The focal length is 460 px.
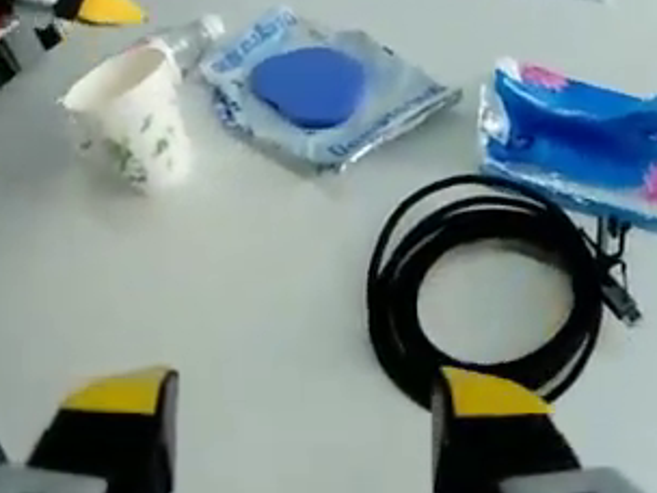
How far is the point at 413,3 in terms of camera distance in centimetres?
39.5

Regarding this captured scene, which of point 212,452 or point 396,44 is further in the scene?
point 396,44

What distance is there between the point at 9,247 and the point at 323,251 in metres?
0.25

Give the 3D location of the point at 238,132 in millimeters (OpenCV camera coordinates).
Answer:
(-64, -81, 315)

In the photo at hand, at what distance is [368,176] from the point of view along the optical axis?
0.26m

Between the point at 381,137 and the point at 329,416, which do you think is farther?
the point at 381,137

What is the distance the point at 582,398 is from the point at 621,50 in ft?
0.93

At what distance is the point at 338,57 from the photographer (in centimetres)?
32.7

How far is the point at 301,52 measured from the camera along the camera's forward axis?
13.43 inches

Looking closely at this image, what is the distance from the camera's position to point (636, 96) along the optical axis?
0.830ft

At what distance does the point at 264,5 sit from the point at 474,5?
243mm

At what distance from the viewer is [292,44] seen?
0.36 m

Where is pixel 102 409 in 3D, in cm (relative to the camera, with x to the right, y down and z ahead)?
(-4.8, 3.8, 8.6)

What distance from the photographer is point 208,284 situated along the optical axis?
0.774 ft

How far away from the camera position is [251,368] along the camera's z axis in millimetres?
201

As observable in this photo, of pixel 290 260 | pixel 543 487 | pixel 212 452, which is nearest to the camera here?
pixel 543 487

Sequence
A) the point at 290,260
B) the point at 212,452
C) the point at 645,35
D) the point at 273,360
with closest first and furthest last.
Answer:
the point at 212,452, the point at 273,360, the point at 290,260, the point at 645,35

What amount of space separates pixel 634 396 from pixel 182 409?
0.20 m

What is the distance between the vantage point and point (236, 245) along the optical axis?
0.25 meters

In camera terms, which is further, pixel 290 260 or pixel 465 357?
pixel 290 260

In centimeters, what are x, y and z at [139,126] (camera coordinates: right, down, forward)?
(-11.2, -6.9, 24.5)

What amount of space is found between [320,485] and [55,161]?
13.88 inches

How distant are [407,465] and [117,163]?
24.2 cm
